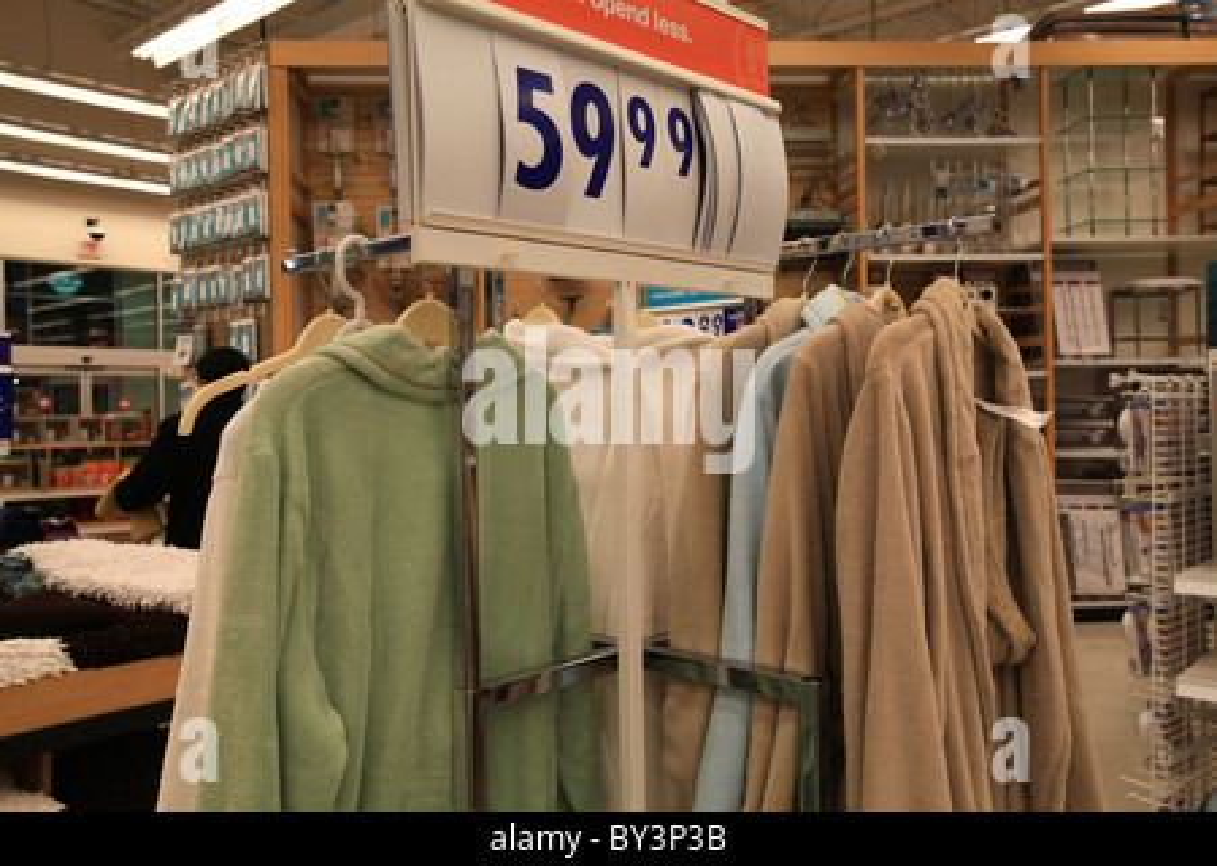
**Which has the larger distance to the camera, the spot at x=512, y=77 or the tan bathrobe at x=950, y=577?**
The tan bathrobe at x=950, y=577

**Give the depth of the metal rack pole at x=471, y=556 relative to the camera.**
5.3 ft

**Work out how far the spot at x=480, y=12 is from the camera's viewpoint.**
4.7 ft

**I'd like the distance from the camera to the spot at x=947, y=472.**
5.8 ft

